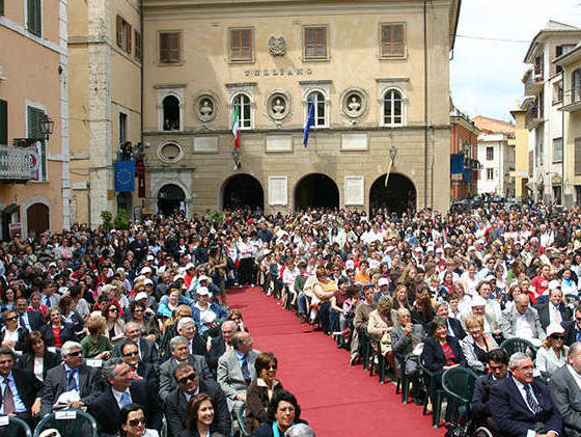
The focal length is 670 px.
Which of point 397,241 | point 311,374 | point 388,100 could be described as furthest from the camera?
point 388,100

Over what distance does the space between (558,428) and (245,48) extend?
2867 centimetres

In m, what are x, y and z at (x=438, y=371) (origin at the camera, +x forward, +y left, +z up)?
(7.84, -1.74, -1.80)

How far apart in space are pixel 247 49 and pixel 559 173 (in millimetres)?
19161

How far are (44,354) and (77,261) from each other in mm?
9268

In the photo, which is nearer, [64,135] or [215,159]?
[64,135]

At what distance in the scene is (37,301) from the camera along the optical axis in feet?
33.9

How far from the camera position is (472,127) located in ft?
199

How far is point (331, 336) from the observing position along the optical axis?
1292 cm

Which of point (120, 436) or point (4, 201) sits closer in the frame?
point (120, 436)

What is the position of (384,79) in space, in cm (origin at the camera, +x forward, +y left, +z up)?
(3173, -449, 664)

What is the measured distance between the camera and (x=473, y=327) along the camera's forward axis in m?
8.00

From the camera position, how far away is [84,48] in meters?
28.1

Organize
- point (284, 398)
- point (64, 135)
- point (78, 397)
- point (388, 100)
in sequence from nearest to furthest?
point (284, 398)
point (78, 397)
point (64, 135)
point (388, 100)

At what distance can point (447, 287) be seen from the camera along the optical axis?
11.9 meters

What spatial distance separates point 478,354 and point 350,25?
26215 mm

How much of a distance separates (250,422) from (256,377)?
44 centimetres

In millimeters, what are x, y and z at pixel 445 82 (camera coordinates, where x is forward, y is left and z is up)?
(31470, -7373, 6459)

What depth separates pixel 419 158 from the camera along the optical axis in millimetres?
31614

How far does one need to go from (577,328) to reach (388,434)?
2.68m

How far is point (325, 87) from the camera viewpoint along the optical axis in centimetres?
3213

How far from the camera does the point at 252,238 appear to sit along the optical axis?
21.6 m
